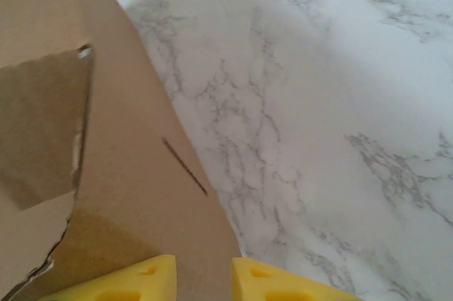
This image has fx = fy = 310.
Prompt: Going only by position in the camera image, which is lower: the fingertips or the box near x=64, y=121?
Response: The fingertips

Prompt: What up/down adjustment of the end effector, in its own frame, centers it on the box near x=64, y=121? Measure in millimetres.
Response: 36 millimetres up

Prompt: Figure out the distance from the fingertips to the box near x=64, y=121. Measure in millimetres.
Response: Approx. 69 millimetres

